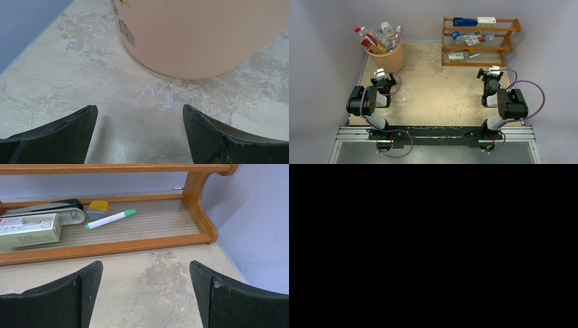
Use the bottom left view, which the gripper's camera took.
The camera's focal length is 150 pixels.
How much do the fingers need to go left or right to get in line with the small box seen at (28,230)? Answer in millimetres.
206 millimetres to the left

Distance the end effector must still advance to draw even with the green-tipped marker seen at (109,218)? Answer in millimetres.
About 177 millimetres

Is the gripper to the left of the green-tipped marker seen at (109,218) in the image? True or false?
False

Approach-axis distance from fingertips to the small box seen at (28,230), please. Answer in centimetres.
About 10.2 centimetres

